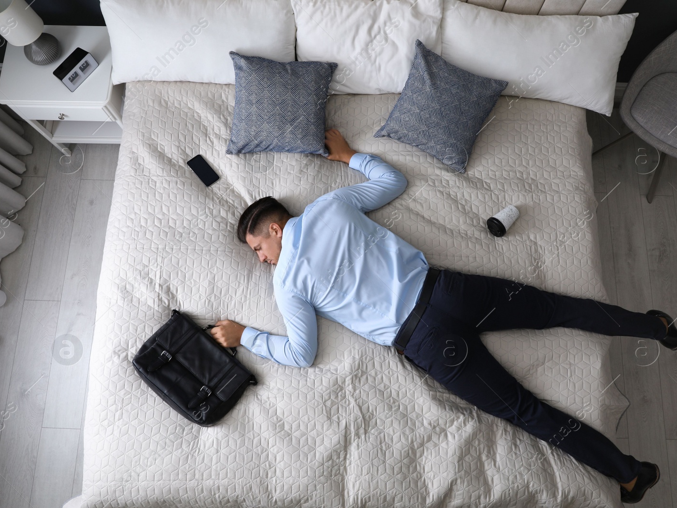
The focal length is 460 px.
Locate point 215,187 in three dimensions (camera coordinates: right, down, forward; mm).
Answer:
(-502, -271, 1894)

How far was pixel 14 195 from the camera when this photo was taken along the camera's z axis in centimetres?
235

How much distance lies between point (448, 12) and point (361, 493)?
191cm

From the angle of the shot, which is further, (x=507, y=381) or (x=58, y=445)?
(x=58, y=445)

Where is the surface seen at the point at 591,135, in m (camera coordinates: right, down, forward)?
(1.43, -0.67, 2.54)

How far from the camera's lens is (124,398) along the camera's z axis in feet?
5.32

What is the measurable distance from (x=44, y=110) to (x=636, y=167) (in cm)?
298

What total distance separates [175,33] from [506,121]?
57.1 inches

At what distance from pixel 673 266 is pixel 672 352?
44 centimetres

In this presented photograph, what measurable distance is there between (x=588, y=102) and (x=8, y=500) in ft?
10.1

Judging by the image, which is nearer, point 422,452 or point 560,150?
point 422,452

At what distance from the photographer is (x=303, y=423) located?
158cm

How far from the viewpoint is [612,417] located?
1646 mm

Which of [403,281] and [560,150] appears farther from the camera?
[560,150]

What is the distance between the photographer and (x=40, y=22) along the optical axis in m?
1.98

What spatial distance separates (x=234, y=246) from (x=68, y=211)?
1165 mm

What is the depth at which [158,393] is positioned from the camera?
5.30 ft

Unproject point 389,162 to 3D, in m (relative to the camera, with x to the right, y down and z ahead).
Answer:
(0.22, -0.38, 1.93)

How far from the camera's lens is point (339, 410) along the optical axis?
159 cm

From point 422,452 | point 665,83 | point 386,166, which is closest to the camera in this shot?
point 422,452

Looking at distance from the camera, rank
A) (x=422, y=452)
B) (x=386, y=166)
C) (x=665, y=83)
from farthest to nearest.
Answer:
(x=665, y=83) → (x=386, y=166) → (x=422, y=452)

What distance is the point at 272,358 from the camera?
1.65 meters

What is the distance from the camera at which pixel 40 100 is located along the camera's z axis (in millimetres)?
2066
